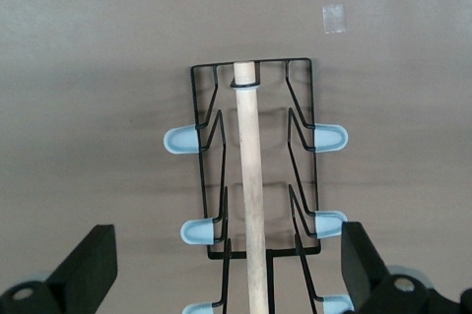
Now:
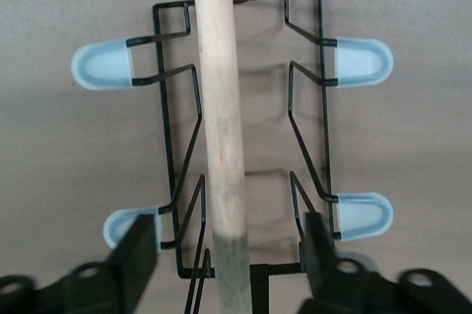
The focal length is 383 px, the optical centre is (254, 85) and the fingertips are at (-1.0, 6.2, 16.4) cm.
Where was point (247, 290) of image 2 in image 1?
[265, 276]
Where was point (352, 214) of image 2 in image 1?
[323, 223]
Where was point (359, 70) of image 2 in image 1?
[328, 142]
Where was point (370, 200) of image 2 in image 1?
[334, 215]
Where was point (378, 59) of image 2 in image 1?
[340, 136]
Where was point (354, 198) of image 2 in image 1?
[325, 214]
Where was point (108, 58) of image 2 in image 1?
[185, 136]
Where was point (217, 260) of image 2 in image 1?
[249, 259]
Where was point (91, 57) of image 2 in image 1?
[174, 135]
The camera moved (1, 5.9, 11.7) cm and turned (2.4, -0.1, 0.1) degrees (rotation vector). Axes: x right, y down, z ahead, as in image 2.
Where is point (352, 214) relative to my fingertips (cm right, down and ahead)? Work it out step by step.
In image 1: (323, 223)
Lens distortion: small
With the camera's turn undone = (323, 223) rotated by (-2.4, 0.1, -0.1) degrees = (325, 241)
Disparity in x = 325 - 352 = -27 px
Pixels from centre = 325 - 254 = 71 px
Depth = (focal length · move right - pixels from centre · move ahead) / disparity = (383 · 1 - 71 · 11.7) / (-27) = (383 - 830.7) / (-27) = -447.7 / (-27) = 16.6 cm
Right of the camera = (x - centre x) · depth / focal length = (352 - 254) · 16.6 / 383 = 4.2 cm
Down from the camera = (y - centre y) · depth / focal length = (214 - 85) · 16.6 / 383 = 5.6 cm
From the fingertips = (right, down, depth) - fingertips = (4.2, 5.6, 16.6) - (-1.0, 6.2, 16.4) = (5.2, -0.6, 0.2) cm
Would closing now pinch that exact spot? no
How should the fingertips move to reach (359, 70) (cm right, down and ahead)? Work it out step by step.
In image 1: (328, 142)
Lens distortion: small
With the camera's turn undone = (328, 142) rotated by (-2.4, 0.1, -0.1) degrees = (329, 158)
Disparity in y = 158 - 70 = 88 px
Pixels from centre = 158 - 85 = 73 px
Depth = (focal length · move down - pixels from centre · move ahead) / disparity = (383 · 5.9 - 73 · 11.7) / 88 = (2259.7 - 854.1) / 88 = 1405.6 / 88 = 16.0 cm
Right of the camera = (x - centre x) · depth / focal length = (359 - 254) · 16.0 / 383 = 4.4 cm
Down from the camera = (y - centre y) · depth / focal length = (70 - 85) · 16.0 / 383 = -0.6 cm
From the fingertips = (right, down, depth) - fingertips = (4.4, -0.6, 16.0) - (-1.0, 6.2, 16.4) = (5.4, -6.8, -0.4) cm
Would closing now pinch that exact spot? no
